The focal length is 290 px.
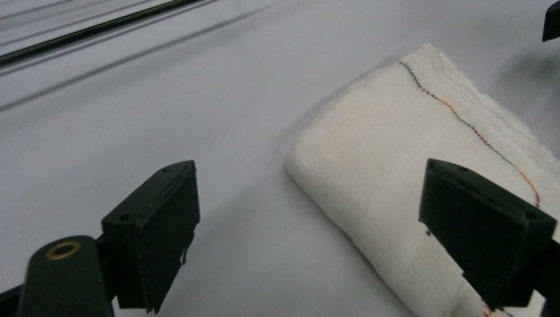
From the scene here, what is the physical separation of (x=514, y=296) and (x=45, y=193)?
0.167m

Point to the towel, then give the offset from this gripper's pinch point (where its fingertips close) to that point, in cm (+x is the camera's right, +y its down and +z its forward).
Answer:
(410,144), offset (5.7, -1.5, 3.4)

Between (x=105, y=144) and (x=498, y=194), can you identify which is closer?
(x=498, y=194)

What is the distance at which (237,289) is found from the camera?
12.0 cm

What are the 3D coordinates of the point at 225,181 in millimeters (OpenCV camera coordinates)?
(-27, 11, 140)

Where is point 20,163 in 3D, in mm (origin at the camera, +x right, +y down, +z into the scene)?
(-115, 2, 126)

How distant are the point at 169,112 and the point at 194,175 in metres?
0.071

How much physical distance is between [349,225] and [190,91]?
4.31 inches

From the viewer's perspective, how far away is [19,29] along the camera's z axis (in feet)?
0.508

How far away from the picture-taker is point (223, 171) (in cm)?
14.2

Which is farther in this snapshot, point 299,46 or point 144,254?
point 299,46

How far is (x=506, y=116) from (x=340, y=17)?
13.0 centimetres

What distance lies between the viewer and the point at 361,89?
160 mm

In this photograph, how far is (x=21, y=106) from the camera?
5.40 inches

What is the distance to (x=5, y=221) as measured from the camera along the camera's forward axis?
116 millimetres

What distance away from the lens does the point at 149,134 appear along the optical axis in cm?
14.3

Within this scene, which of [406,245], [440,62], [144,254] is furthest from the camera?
[440,62]

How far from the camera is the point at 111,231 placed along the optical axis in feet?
0.203
